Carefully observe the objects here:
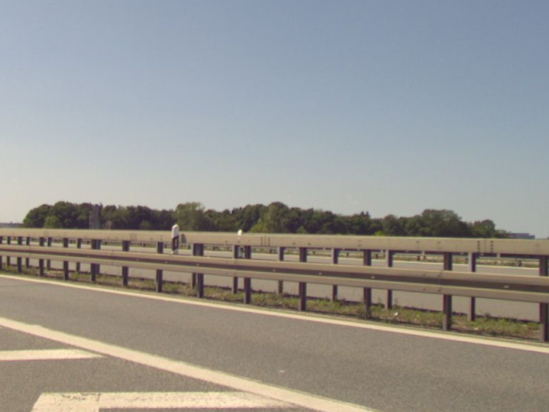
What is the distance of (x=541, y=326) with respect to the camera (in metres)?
11.5

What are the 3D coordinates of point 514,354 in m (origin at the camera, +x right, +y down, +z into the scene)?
(2.40, 1.48, 8.38)

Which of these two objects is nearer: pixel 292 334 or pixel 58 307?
pixel 292 334

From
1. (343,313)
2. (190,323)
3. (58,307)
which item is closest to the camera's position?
(190,323)

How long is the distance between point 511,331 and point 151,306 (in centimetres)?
525

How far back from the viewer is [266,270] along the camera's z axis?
1295 cm

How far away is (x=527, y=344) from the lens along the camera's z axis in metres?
9.00

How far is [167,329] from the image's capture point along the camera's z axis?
9.53m

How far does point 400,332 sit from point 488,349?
4.56 ft

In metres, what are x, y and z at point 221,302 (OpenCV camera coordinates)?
(-0.97, 1.70, 13.85)

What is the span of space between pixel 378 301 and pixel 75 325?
6.29 m

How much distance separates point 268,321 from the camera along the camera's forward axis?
35.1 ft

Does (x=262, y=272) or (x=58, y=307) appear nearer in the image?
(x=58, y=307)

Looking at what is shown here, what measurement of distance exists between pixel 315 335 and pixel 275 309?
3508 mm

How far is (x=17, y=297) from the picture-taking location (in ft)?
43.0

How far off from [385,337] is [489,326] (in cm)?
236

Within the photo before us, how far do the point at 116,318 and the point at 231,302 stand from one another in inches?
143

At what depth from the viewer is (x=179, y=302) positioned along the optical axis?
42.5ft

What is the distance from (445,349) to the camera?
8533 millimetres

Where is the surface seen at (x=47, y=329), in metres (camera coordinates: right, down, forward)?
(-2.87, 1.51, 9.32)

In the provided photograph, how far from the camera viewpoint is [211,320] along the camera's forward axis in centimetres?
1053

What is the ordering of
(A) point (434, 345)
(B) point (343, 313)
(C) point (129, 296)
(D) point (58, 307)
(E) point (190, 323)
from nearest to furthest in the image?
(A) point (434, 345) → (E) point (190, 323) → (D) point (58, 307) → (B) point (343, 313) → (C) point (129, 296)

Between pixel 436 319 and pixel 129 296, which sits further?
pixel 129 296
